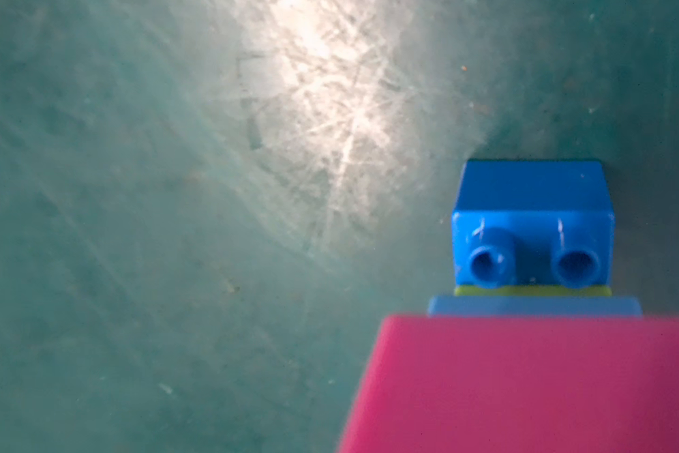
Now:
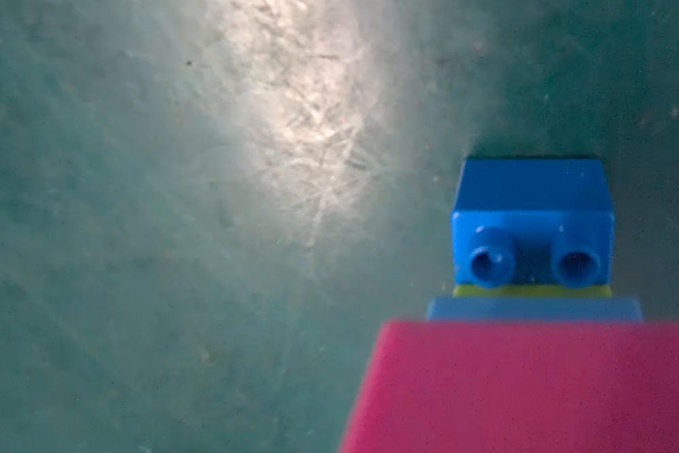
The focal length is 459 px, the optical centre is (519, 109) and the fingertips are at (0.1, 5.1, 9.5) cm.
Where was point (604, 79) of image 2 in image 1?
out of view
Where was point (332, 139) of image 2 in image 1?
[366, 56]
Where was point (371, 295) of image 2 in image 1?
[399, 232]
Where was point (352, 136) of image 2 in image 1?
[387, 53]
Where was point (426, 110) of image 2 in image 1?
[464, 27]
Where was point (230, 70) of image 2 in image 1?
out of view
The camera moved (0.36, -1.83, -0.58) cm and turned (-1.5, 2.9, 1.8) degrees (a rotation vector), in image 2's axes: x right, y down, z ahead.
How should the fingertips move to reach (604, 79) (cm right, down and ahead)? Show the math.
Same point in image 1: out of view, so can't triangulate
Depth by eye ≈ 10.0 cm
Right of the camera = (x − centre x) × depth / focal length = (604 − 519) × 10.0 / 459 = 1.9 cm
Down from the camera = (y − centre y) × depth / focal length = (79 − 109) × 10.0 / 459 = -0.7 cm
Offset = (right, down, depth) − fingertips = (1.9, -0.7, 10.0) − (0.1, 5.1, 9.5) = (1.8, -5.8, 0.5) cm
Between the fingers? no
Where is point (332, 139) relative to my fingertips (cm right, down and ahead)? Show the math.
Same point in image 1: (366, 56)
Lens distortion: small
Corrected for the turn = (366, 56) rotated by (1.5, -2.9, -1.8) degrees = (337, 48)
Parallax in y = 48 − 139 = -91 px
Pixels from centre = 48 − 109 = -61 px
Depth = (focal length × move down − pixels from centre × move ahead) / parallax = (459 × (-1.83) − (-61) × (-0.58)) / (-91) = (-839.97 − 35.38) / (-91) = -875.35 / (-91) = 9.6 cm
Right of the camera = (x − centre x) × depth / focal length = (332 − 519) × 9.6 / 459 = -3.9 cm
Down from the camera = (y − centre y) × depth / focal length = (139 − 109) × 9.6 / 459 = 0.6 cm
Offset = (right, down, depth) − fingertips = (-3.9, 0.6, 9.6) − (0.1, 5.1, 9.5) = (-4.0, -4.5, 0.1) cm
Between the fingers? no
